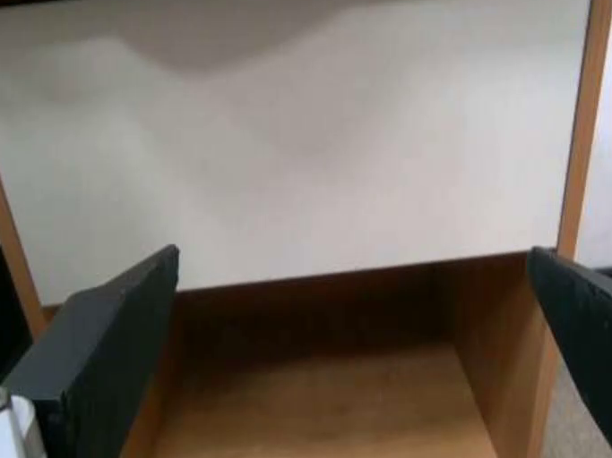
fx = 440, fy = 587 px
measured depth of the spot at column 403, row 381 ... 536 millimetres
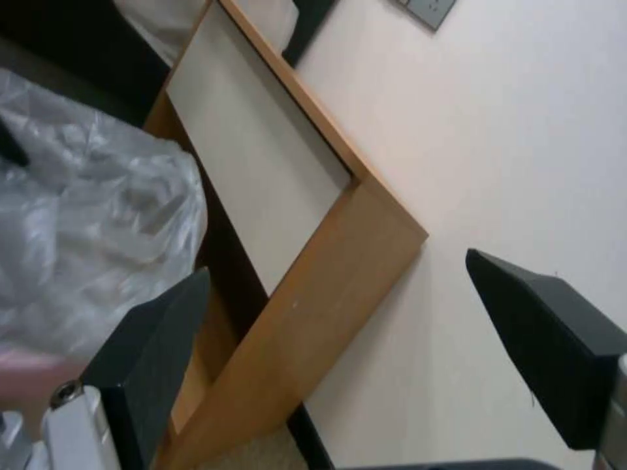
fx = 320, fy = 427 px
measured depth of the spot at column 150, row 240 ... 263 millimetres
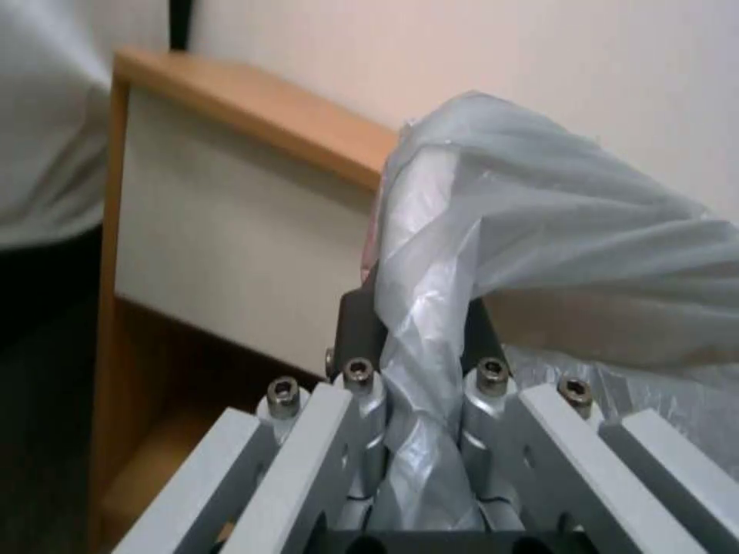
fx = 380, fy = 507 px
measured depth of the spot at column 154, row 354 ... 463 millimetres
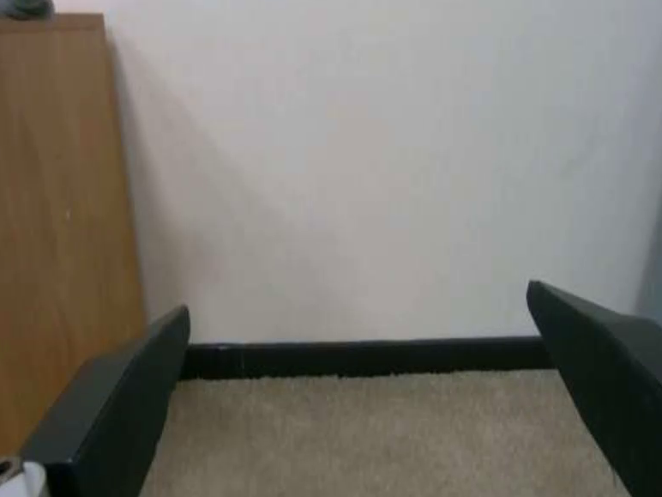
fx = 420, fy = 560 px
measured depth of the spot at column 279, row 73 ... 605 millimetres
